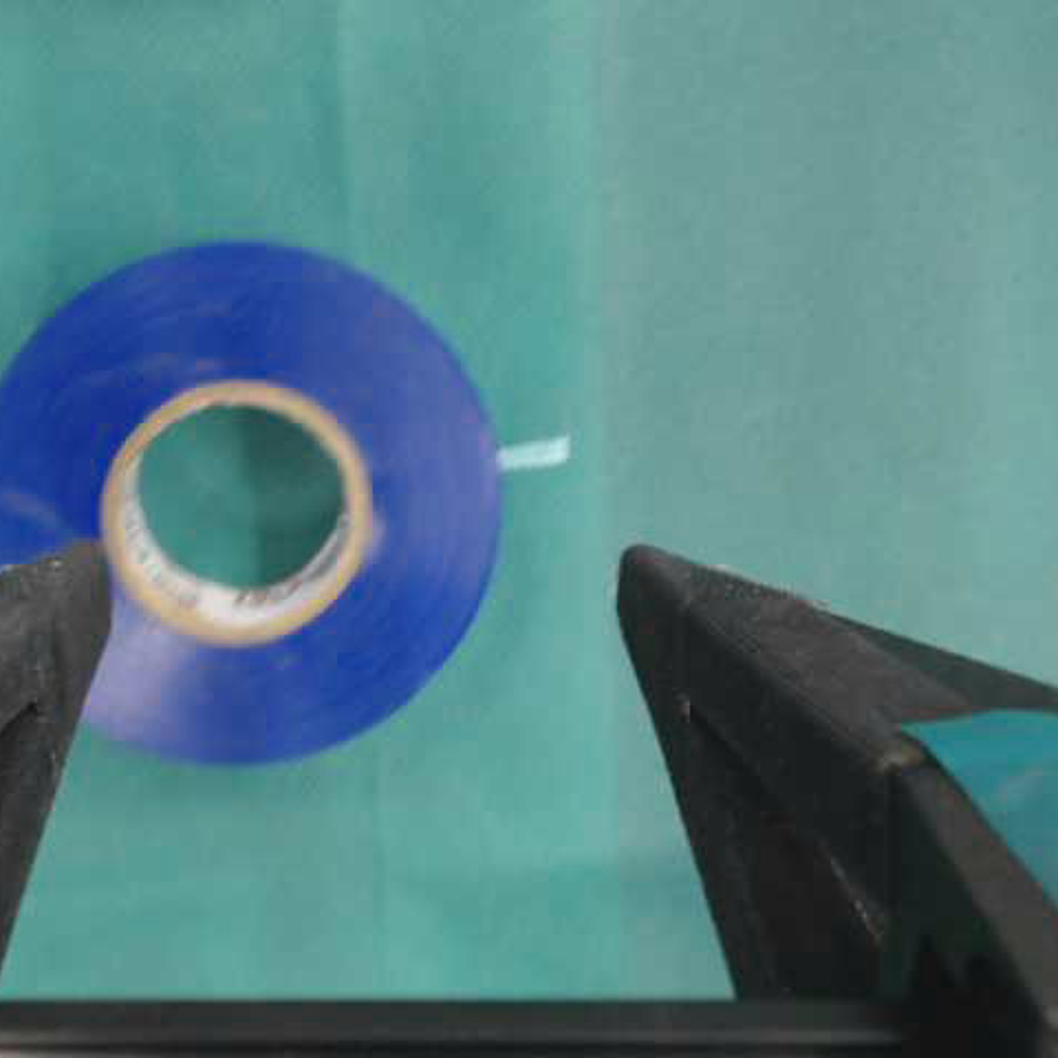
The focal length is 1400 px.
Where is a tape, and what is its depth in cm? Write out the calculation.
Location: (219, 673)
Edges: (90, 289), (394, 709)
Apparent span = √((394 − 90)² + (709 − 289)²) = 518 px
True span ≈ 7.4 cm
Distance = focal length × true span / apparent span = 1400 × 7.4 / 518 = 20.0 cm
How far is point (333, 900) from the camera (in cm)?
23.7
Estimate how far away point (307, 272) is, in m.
0.19
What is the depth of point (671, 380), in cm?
22.6
